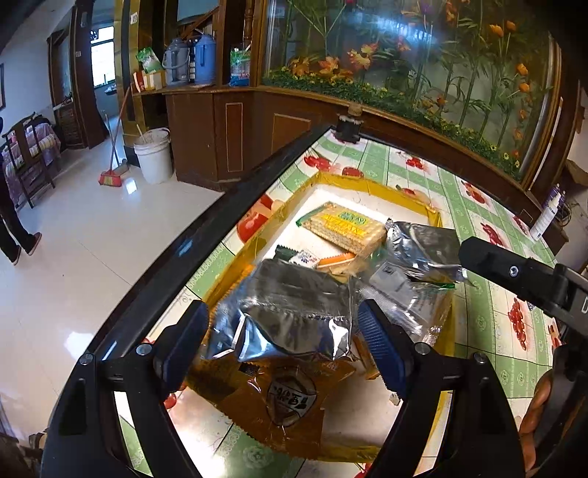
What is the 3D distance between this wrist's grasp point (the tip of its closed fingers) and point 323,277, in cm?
3.2

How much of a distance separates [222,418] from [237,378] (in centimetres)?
3.9

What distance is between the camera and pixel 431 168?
0.465 metres

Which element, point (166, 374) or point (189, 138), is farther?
point (189, 138)

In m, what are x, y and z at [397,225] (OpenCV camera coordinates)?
(0.102, -0.014, 0.183)

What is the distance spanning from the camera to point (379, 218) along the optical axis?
0.290m

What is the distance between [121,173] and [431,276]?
232.1 centimetres

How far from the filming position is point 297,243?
0.805 ft

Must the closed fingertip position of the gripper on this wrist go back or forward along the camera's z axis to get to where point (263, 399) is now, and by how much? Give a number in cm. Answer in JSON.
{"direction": "back", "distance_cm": 2.8}

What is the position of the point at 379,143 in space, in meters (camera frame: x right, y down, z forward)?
(0.257, -0.260, 0.525)

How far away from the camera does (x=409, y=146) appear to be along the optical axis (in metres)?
0.994

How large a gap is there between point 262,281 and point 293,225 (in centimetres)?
14.1

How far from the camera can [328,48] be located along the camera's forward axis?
0.850 m

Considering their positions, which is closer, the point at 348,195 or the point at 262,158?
the point at 348,195

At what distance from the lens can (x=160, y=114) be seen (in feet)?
4.854

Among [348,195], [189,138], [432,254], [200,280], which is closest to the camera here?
[432,254]

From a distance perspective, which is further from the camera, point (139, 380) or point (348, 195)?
point (348, 195)

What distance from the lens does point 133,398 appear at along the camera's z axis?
0.043 meters

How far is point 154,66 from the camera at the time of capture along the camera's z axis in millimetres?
1055

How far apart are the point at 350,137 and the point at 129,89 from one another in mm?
1836

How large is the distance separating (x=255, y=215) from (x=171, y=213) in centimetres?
132.0

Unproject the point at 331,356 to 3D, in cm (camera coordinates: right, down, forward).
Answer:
(2.8, 6.7, 11.8)

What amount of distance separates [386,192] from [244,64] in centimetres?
125.9

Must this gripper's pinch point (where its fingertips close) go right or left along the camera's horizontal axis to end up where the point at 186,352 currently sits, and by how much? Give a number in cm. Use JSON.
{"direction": "left", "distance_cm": 3.8}

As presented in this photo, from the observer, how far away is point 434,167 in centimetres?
47.0

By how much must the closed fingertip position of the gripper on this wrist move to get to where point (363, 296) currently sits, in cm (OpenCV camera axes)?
(5.8, 0.5, 2.2)

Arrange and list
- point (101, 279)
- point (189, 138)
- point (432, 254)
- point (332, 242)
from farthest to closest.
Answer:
point (189, 138), point (101, 279), point (332, 242), point (432, 254)
